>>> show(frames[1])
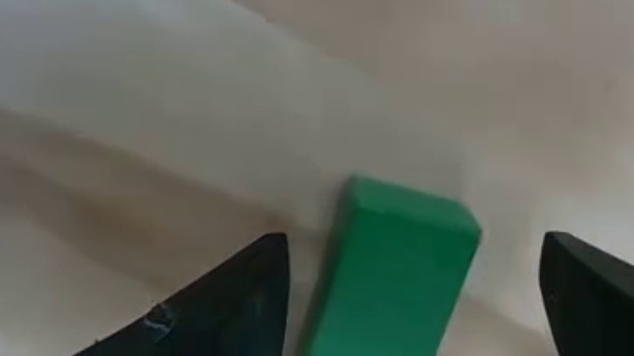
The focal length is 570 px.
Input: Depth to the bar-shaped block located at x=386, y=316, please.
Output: around 10.7 cm
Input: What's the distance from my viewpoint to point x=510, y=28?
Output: around 10.3 cm
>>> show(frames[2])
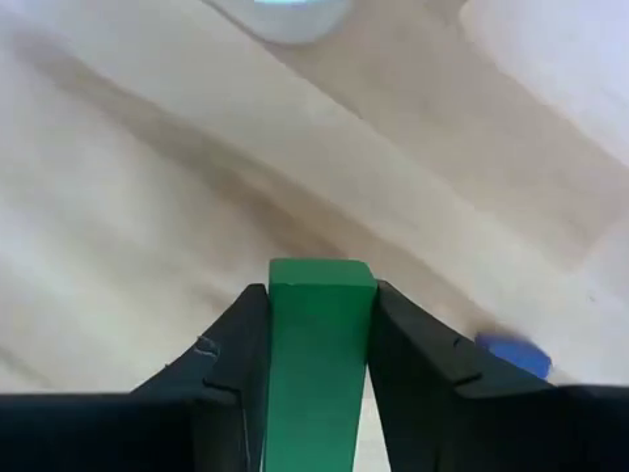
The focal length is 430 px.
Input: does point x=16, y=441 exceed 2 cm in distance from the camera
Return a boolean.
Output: true
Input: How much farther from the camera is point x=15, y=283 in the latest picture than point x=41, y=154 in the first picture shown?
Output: 4.9 cm
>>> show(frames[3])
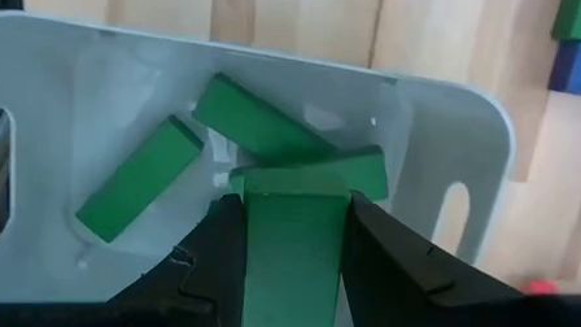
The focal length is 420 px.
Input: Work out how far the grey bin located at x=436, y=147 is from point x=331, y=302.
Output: around 12.0 cm
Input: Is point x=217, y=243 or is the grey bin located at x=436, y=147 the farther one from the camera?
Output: the grey bin located at x=436, y=147
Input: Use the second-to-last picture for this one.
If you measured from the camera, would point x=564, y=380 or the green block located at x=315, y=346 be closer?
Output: the green block located at x=315, y=346
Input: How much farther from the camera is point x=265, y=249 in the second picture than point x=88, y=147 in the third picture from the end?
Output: 4.9 cm
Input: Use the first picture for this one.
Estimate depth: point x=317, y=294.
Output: around 11.9 cm
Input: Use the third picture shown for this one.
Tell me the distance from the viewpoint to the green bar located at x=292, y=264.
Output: around 9.8 cm
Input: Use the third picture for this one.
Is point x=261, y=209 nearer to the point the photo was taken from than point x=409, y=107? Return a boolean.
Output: true
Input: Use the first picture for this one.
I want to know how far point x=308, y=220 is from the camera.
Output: around 11.6 cm
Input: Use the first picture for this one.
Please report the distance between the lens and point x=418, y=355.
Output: around 11.0 cm
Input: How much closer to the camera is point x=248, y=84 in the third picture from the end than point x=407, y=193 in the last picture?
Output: 11.2 cm
